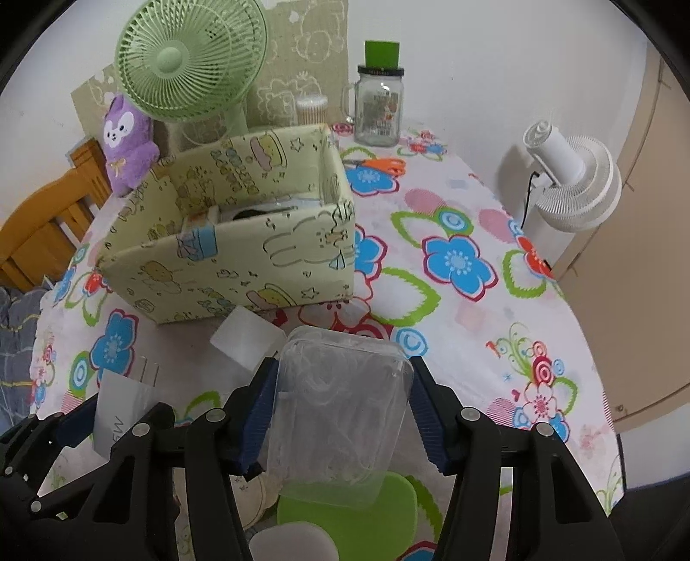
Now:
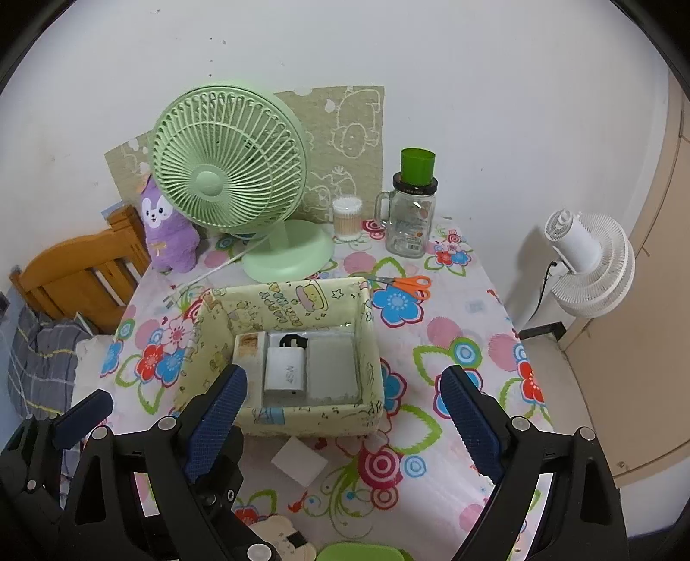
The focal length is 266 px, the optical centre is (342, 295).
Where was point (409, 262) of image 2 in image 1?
[380, 150]
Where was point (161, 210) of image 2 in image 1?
[121, 128]
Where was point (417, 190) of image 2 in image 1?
[383, 71]
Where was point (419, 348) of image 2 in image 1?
[398, 213]
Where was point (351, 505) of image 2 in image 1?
hidden
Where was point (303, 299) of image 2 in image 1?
[259, 154]
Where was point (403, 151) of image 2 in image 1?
[367, 42]
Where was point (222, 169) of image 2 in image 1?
[183, 43]
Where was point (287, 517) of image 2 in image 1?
hidden
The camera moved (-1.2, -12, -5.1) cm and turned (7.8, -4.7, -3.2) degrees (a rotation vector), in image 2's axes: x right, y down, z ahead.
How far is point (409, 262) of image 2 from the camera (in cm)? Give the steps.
In image 1: (380, 150)
Lens distortion: too large to triangulate
Depth ≈ 45.7 cm
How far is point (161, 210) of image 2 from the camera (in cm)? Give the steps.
In image 1: (121, 128)
Lens distortion: too large to triangulate
Depth ≈ 40.0 cm
